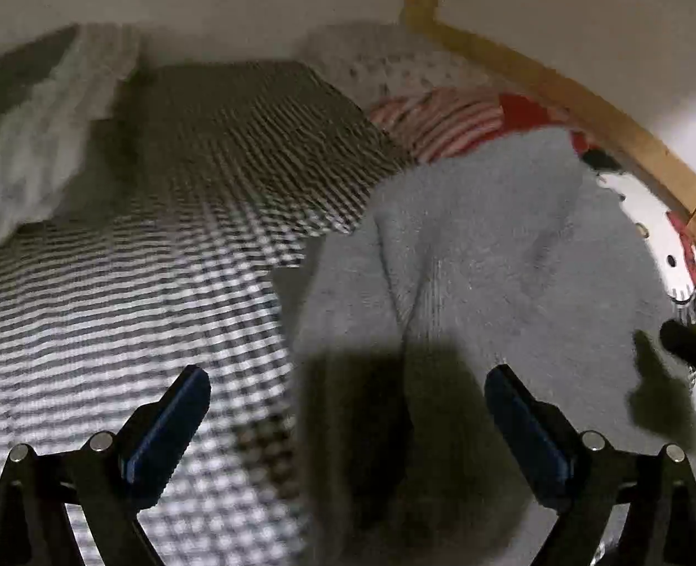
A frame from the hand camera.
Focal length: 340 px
[INFO] measured depth of the point at (401, 120): 65.7 cm
[INFO] the point at (426, 25) distance to camera: 99.1 cm
[INFO] the point at (552, 500) camera depth: 6.4 cm
[INFO] the point at (251, 393) distance to camera: 25.6 cm
[INFO] depth at the point at (130, 279): 29.1 cm
[INFO] the point at (400, 86) or the point at (67, 238) farther away: The point at (400, 86)
